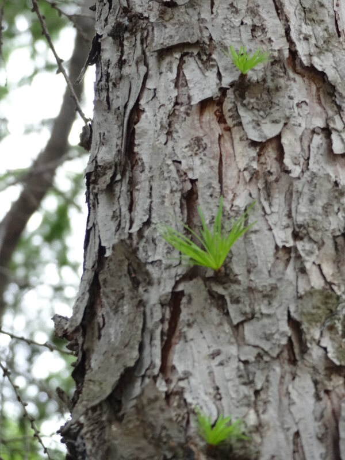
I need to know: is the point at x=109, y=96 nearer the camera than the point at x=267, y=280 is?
Nope.
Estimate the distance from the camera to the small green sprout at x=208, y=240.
Around 48.0 cm.
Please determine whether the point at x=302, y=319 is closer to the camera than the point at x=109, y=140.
Yep.
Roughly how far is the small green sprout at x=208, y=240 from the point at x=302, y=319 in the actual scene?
About 6.9 cm, straight-line.
